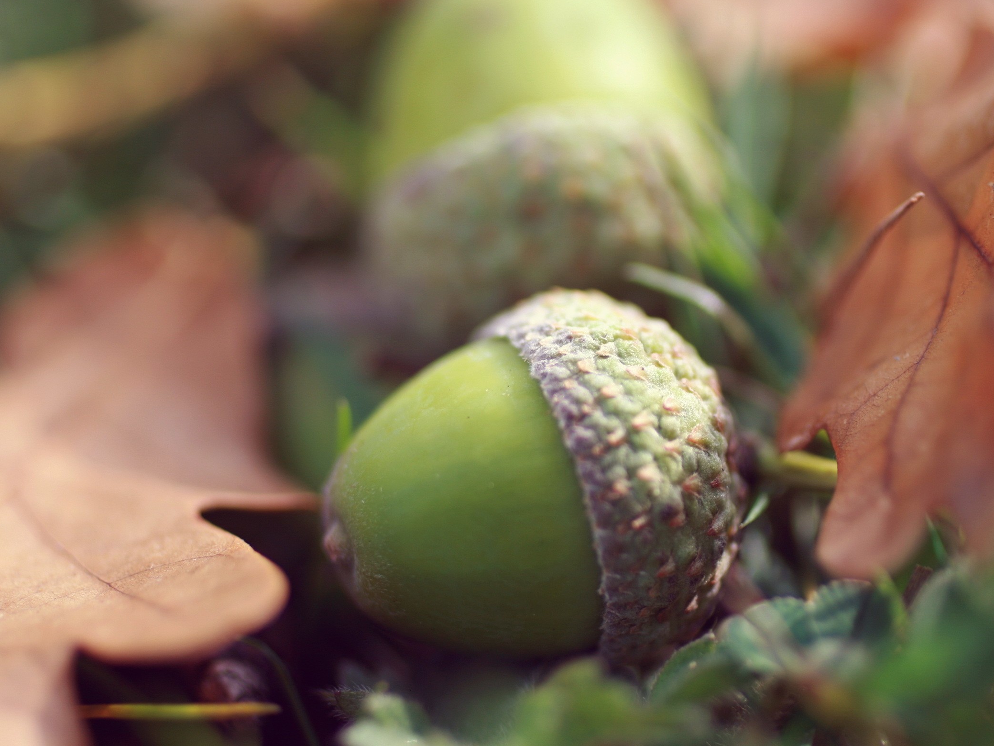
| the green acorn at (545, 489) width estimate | 2.1 centimeters |
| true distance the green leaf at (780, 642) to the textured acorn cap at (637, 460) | 1.4 centimeters |
